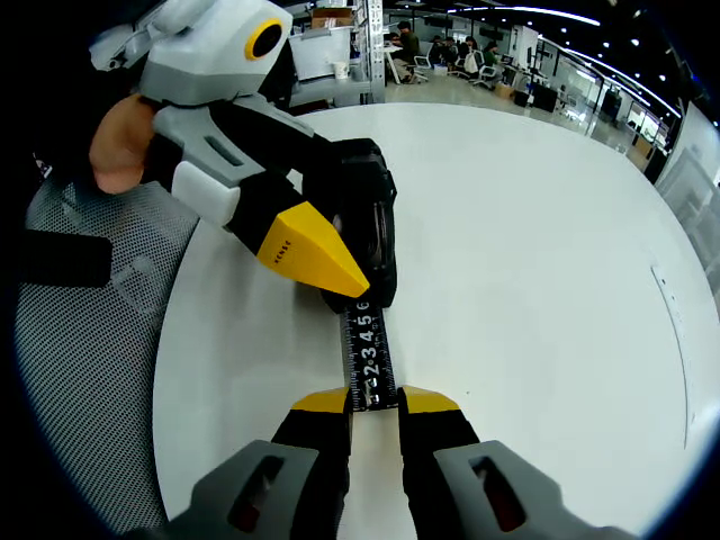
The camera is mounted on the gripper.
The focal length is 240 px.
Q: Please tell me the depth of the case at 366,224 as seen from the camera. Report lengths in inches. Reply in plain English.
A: From the look of it, the case at 366,224 is 4.4 inches from the camera.
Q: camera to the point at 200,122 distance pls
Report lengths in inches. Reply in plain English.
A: In camera coordinates, the point at 200,122 has a depth of 2.9 inches.
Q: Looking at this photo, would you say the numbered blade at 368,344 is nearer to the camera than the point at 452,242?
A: yep
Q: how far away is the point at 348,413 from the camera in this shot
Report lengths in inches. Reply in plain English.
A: The point at 348,413 appears at a camera distance of 3.4 inches.
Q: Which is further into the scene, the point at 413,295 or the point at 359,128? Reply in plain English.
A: In this photo, of the point at 413,295 and the point at 359,128, the more distant one is the point at 359,128.
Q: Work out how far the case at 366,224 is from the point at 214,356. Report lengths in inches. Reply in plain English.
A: The distance of the case at 366,224 from the point at 214,356 is about 5.5 inches.
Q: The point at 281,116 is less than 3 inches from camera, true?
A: nope
